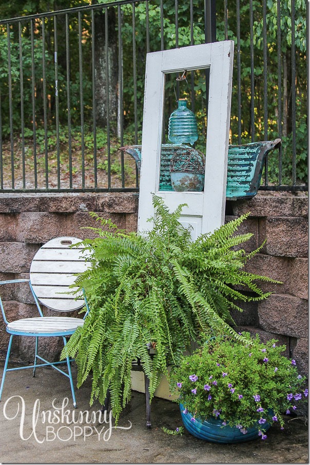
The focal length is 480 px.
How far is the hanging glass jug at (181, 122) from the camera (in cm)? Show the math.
Endpoints: (183, 99), (183, 144)
True size: about 33.2 cm
Apparent size = 144 - 99 = 45 px
Distance = focal length * true size / apparent size = 480 * 33.2 / 45 = 354.1 cm
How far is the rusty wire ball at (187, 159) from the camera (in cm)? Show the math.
Endpoints: (170, 160), (205, 160)
True size: about 25.4 cm
Apparent size = 205 - 170 = 35 px
Distance = focal length * true size / apparent size = 480 * 25.4 / 35 = 348.3 cm
